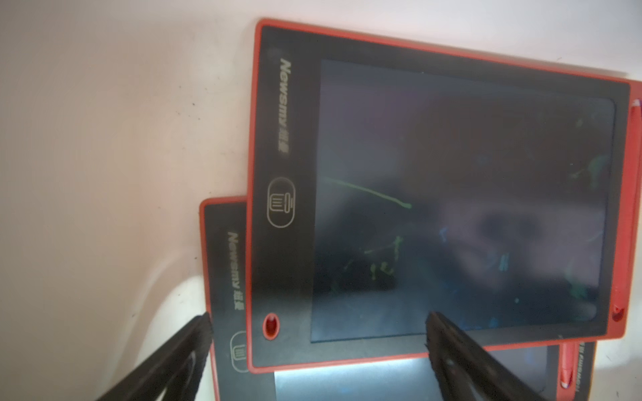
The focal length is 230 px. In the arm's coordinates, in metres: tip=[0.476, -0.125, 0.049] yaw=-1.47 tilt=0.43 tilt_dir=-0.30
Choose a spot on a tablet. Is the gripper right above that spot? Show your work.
Tablet: pixel (444, 171)
Spot straight below the gripper: (312, 300)
Offset right in the picture ~ 0.071 m
Offset up in the picture ~ 0.061 m
Picture right, in the arm's axes = (cos(yaw), sin(yaw)) = (cos(-1.47), sin(-1.47)) = (0.101, -0.995)
Picture up, in the arm's axes = (-sin(yaw), cos(yaw)) = (0.995, 0.101)
Move = offset right * picture right + offset up * picture up = 0.071 * (0.101, -0.995) + 0.061 * (0.995, 0.101) = (0.068, -0.064) m
New position = tip + move = (0.476, -0.125) + (0.068, -0.064) = (0.544, -0.189) m
Distance to move = sqrt(0.068**2 + (-0.064)**2) = 0.093 m
Lined up (within 0.02 m)? 0.093 >= 0.02, so no
